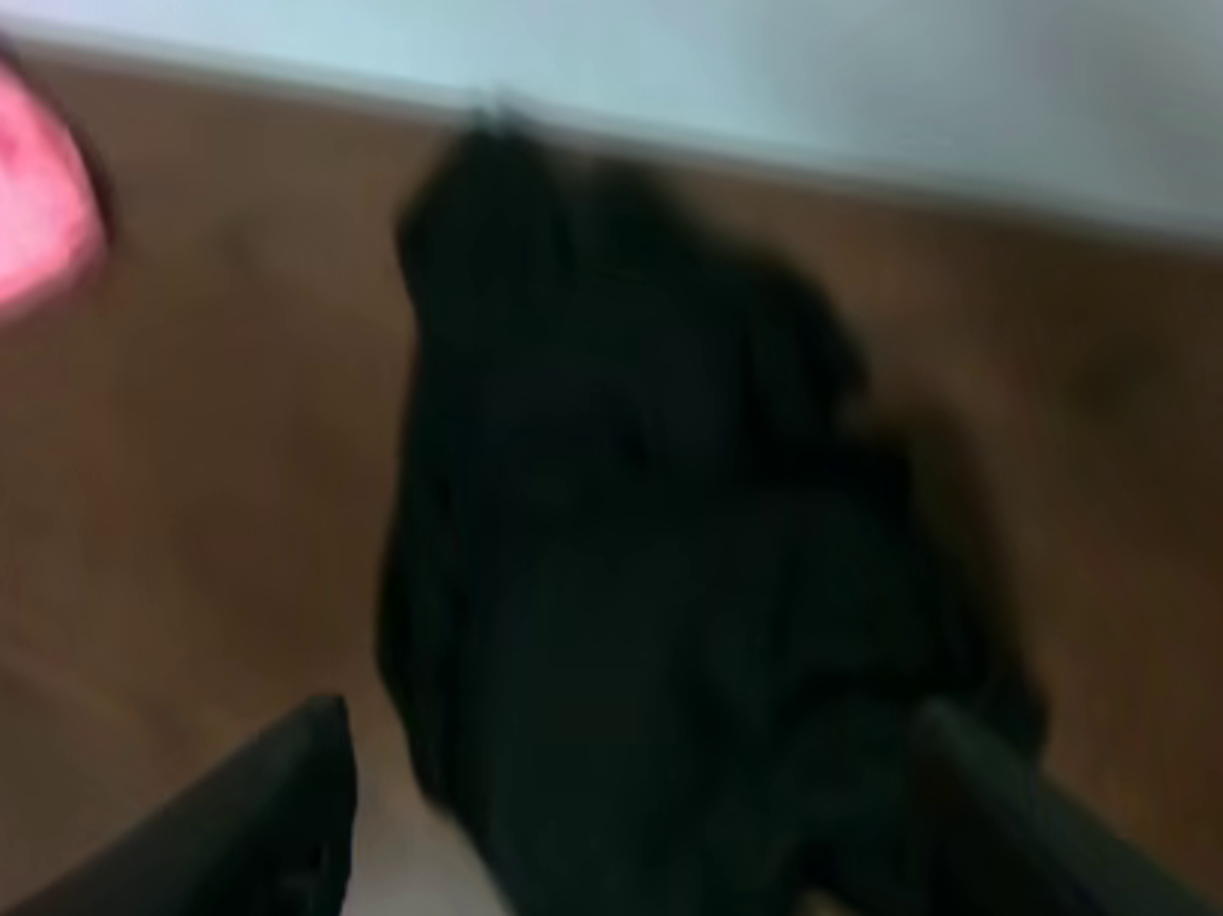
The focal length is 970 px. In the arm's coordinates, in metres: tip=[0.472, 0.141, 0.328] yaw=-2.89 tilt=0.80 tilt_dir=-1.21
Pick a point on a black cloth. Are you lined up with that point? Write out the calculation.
Black cloth: at (676, 629)
Where the gripper would land if it went straight down: (720, 785)
Gap right in the image: about -0.017 m
Gap up in the image: about 0.060 m
Image right, in the arm's axes = (cos(yaw), sin(yaw)) = (cos(-2.89), sin(-2.89)) = (-0.969, -0.249)
Image up, in the arm's axes = (-sin(yaw), cos(yaw)) = (0.249, -0.969)
Move = gap right * image right + gap up * image up = -0.017 * (-0.969, -0.249) + 0.060 * (0.249, -0.969) = (0.031, -0.054) m
Goal = tip + move = (0.472, 0.141) + (0.031, -0.054) = (0.503, 0.087) m
Distance to move = sqrt(0.031^2 + (-0.054)^2) = 0.062 m
Lined up (within 0.02 m)? 0.062 >= 0.02, so no
